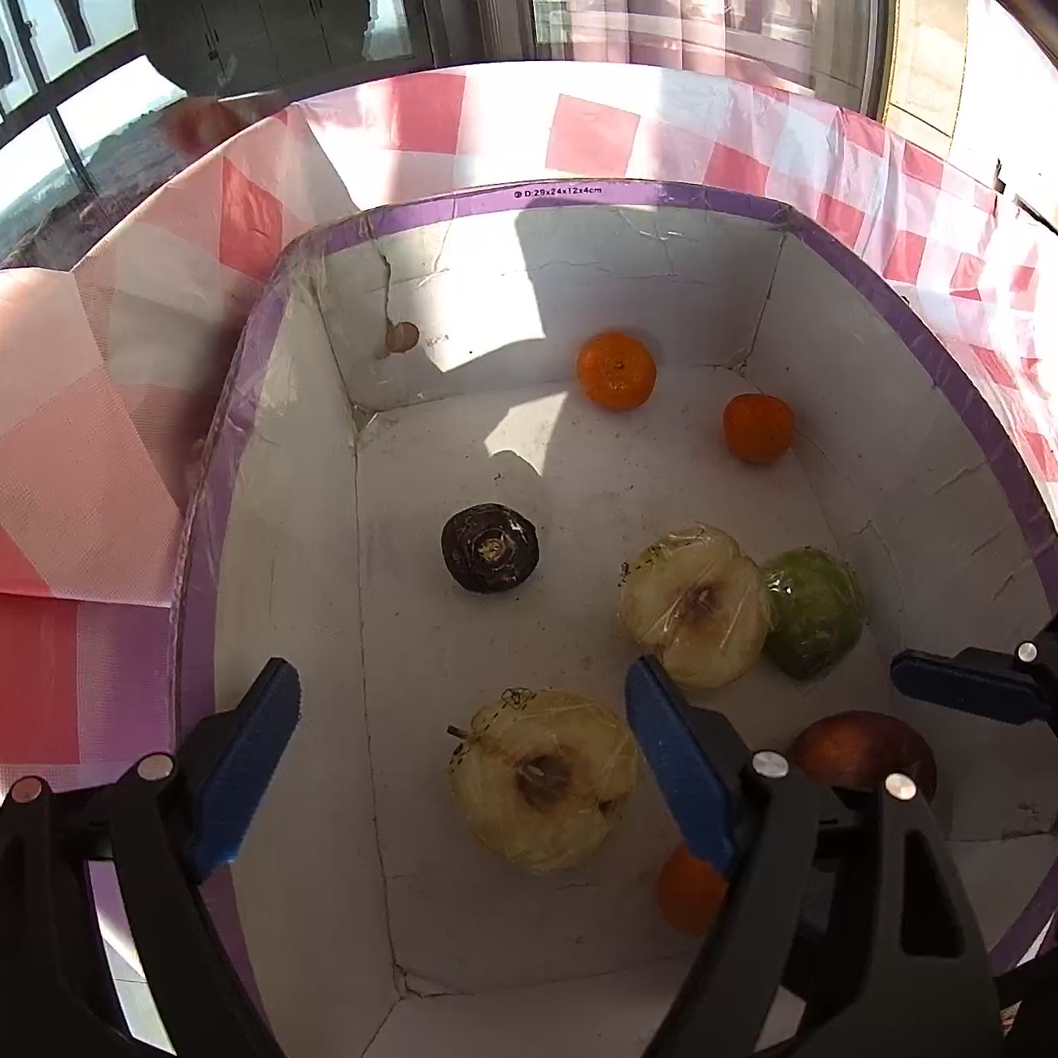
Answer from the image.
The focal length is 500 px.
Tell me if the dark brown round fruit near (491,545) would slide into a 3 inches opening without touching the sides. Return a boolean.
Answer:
true
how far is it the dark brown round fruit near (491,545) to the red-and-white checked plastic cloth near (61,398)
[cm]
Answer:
15.9 centimetres
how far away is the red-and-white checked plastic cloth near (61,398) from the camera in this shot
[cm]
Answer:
8.0 centimetres
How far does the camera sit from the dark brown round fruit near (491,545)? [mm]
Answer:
200 millimetres
